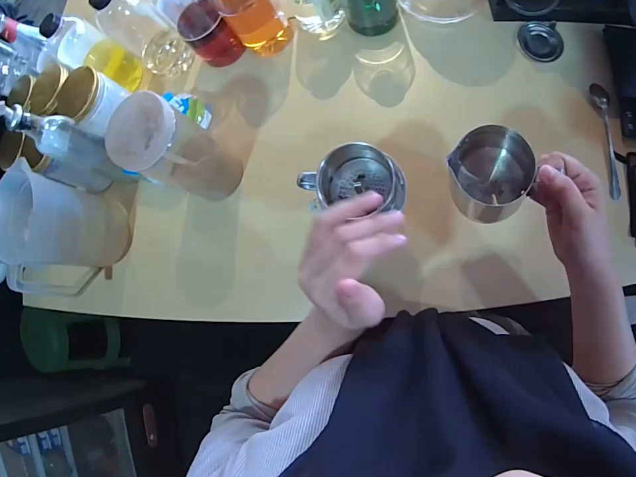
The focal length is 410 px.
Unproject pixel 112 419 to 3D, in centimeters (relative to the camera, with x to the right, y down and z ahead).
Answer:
(-82.6, 73.8, 137.1)

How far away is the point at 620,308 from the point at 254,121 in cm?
55.0

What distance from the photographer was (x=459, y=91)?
0.529m

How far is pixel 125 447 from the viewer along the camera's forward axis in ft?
4.511

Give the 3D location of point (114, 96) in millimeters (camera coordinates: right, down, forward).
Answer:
(-315, -203, 539)

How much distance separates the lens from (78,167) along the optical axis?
2.088 feet

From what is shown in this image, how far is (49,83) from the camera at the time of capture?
0.523m

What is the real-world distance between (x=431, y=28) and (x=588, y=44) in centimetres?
25.4

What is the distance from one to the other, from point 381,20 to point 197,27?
0.289 meters

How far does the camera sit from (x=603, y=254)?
298 mm

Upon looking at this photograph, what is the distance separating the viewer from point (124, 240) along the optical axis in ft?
2.125

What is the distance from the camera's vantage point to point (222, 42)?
597 mm

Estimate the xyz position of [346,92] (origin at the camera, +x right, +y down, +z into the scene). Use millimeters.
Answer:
(40, -214, 571)

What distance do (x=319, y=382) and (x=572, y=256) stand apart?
242 millimetres

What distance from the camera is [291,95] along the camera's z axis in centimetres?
59.2

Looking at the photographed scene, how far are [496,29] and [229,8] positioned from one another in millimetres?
427

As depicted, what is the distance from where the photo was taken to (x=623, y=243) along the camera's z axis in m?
0.445
